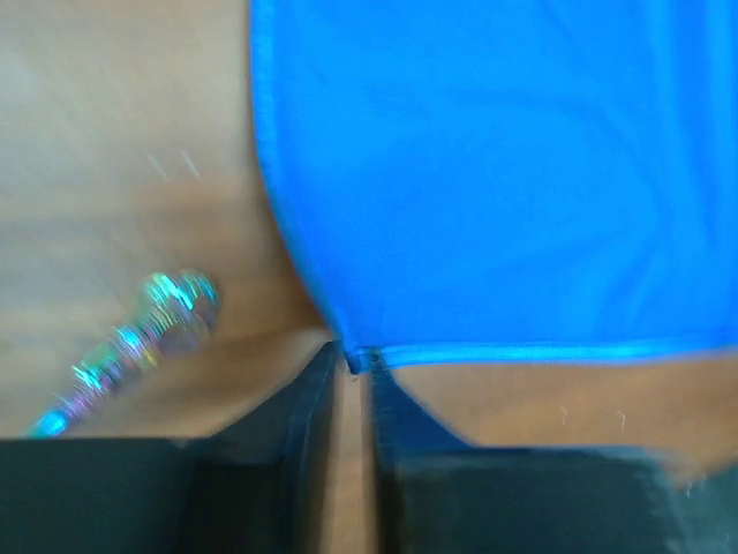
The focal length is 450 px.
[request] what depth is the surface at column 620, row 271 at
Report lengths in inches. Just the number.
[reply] 9.3
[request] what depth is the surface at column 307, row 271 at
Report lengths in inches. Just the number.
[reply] 6.9
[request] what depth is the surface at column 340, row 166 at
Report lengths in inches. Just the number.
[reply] 6.7
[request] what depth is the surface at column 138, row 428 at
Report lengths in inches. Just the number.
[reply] 6.5
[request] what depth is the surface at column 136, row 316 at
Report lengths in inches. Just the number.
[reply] 6.2
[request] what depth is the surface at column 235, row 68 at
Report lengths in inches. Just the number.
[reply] 5.9
